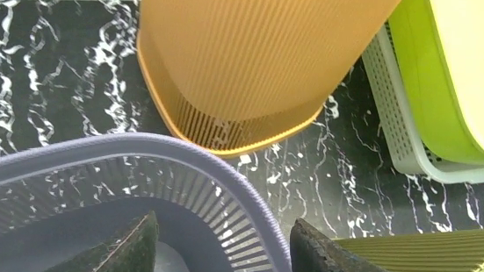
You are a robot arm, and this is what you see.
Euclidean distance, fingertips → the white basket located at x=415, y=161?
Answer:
~40.0 centimeters.
